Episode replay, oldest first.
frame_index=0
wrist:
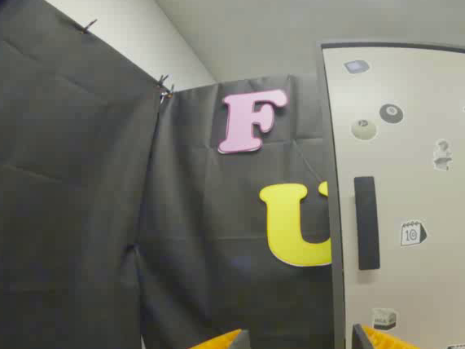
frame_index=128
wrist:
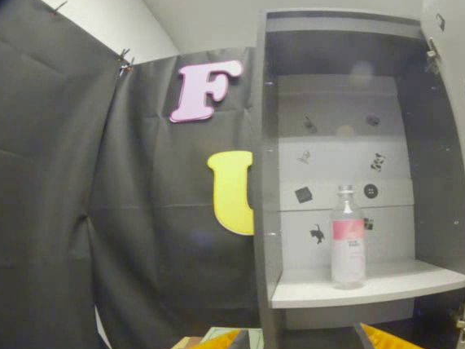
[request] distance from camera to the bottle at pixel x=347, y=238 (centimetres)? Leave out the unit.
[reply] 40.4
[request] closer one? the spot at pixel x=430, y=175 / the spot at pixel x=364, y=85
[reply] spot at pixel x=430, y=175
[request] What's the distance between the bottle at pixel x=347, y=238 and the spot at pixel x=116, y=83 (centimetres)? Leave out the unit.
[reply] 132.6
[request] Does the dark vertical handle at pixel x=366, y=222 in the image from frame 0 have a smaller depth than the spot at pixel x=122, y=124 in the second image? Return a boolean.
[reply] true
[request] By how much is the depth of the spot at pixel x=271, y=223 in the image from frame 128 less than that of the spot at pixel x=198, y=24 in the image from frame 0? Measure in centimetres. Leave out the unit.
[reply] 163.7
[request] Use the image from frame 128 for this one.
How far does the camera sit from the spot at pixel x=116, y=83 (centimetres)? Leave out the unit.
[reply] 119.4
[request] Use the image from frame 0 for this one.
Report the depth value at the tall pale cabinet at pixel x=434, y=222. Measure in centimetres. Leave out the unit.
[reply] 28.0
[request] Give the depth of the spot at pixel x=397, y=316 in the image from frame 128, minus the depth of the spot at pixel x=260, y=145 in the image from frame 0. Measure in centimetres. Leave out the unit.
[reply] -54.3
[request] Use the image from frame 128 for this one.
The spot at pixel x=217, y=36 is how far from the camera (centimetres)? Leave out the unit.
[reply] 247.4
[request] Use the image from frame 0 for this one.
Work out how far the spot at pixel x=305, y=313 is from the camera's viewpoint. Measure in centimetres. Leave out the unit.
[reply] 70.8
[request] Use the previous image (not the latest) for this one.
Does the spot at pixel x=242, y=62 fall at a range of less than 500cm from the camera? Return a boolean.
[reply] true
